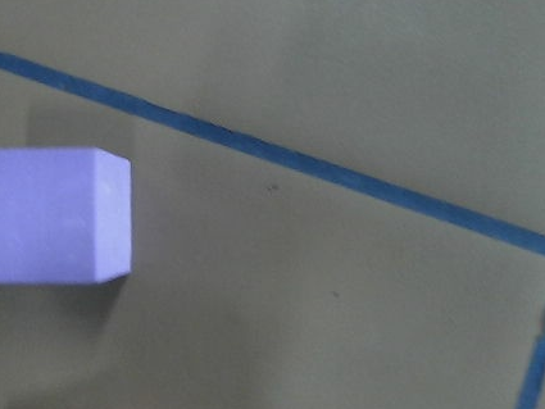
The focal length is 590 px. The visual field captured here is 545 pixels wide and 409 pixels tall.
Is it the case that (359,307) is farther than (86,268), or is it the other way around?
(359,307)

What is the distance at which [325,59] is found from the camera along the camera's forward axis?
0.32 m

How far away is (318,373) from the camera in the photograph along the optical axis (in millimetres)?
316

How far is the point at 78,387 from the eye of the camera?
31.9 centimetres

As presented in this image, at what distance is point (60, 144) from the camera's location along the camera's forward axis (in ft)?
1.05

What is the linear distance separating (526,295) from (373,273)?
7.8cm

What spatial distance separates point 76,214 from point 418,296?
0.18 meters

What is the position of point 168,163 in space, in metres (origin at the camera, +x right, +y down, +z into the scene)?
(-0.056, -0.022, 0.319)

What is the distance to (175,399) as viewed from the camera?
318 mm

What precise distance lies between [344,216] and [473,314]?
83 mm

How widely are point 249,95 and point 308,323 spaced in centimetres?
12.6

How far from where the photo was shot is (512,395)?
314 mm

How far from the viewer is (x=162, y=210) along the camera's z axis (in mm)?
319

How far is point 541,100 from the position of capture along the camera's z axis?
0.32 meters

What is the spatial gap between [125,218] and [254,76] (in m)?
0.10

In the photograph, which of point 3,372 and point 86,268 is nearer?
point 86,268

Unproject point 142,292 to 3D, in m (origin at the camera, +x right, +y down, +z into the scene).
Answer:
(-0.070, 0.048, 0.318)

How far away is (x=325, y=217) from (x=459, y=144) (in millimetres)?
80

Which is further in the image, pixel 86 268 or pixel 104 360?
pixel 104 360

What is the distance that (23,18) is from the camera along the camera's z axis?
1.055 ft

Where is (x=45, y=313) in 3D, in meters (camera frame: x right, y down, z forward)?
(-0.123, 0.059, 0.320)
